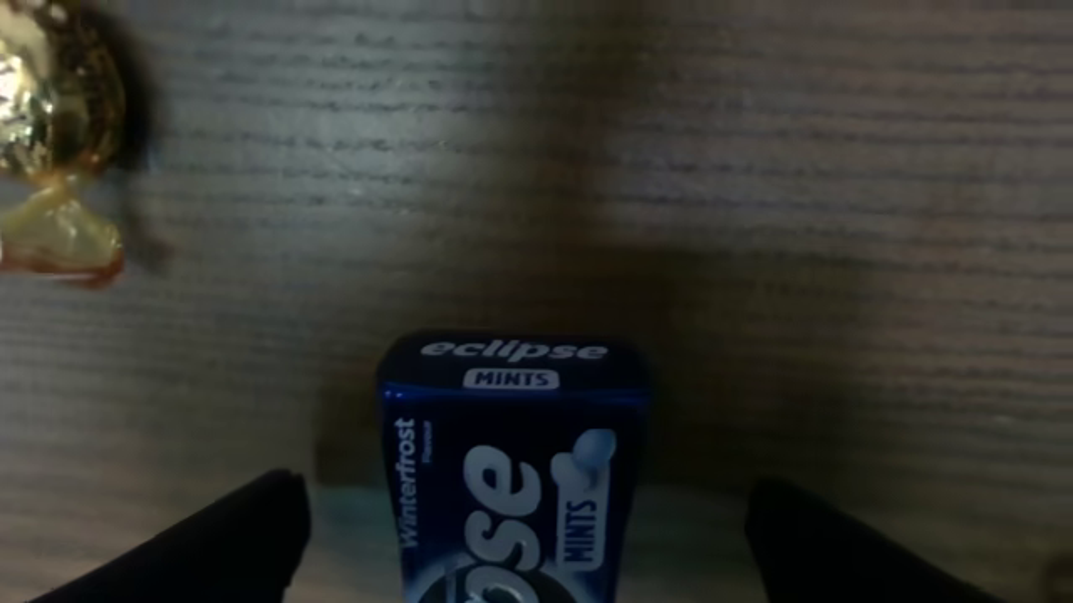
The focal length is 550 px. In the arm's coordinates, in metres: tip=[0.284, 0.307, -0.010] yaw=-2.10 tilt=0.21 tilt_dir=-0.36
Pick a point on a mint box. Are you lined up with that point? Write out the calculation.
Mint box: pixel (512, 453)
Spot straight below the gripper: (535, 475)
Gap right in the image ≈ -0.002 m
Gap up in the image ≈ 0.017 m
Image right, in the arm's axes = (cos(yaw), sin(yaw)) = (cos(-2.10), sin(-2.10)) = (-0.505, -0.863)
Image up, in the arm's axes = (-sin(yaw), cos(yaw)) = (0.863, -0.505)
Move = gap right × image right + gap up × image up = -0.002 × (-0.505, -0.863) + 0.017 × (0.863, -0.505) = (0.016, -0.007) m
Goal = tip + move = (0.284, 0.307) + (0.016, -0.007) = (0.300, 0.300) m
Length of the move = √(0.016² + (-0.007)²) = 0.017 m
Lined up (within 0.02 m)? 0.017 < 0.02, so yes
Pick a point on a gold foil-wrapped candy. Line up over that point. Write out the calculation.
Gold foil-wrapped candy: pixel (51, 101)
Spot straight below the gripper: (535, 475)
Gap right in the image ≈ -0.065 m
Gap up in the image ≈ 0.062 m
Image right, in the arm's axes = (cos(yaw), sin(yaw)) = (cos(-2.10), sin(-2.10)) = (-0.505, -0.863)
Image up, in the arm's axes = (-sin(yaw), cos(yaw)) = (0.863, -0.505)
Move = gap right × image right + gap up × image up = -0.065 × (-0.505, -0.863) + 0.062 × (0.863, -0.505) = (0.086, 0.025) m
Goal = tip + move = (0.284, 0.307) + (0.086, 0.025) = (0.370, 0.332) m
Length of the move = √(0.086² + 0.025²) = 0.090 m
Lined up already (within 0.02 m)? 0.090 ≥ 0.02, so no
